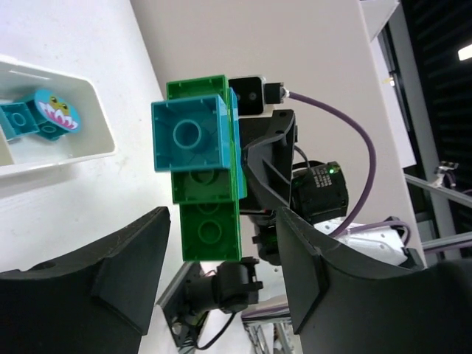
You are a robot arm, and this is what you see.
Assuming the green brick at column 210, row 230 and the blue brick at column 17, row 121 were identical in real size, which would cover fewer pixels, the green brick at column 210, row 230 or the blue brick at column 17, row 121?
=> the blue brick
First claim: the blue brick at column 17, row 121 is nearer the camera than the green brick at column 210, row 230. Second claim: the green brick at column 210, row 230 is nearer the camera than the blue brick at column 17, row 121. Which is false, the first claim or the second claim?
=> the first claim
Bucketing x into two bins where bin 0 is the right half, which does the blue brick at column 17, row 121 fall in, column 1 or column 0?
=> column 1
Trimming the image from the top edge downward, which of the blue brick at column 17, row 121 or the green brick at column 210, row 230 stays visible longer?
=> the green brick
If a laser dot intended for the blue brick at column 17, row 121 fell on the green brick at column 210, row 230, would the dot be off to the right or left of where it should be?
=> right
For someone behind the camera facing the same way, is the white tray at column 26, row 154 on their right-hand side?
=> no
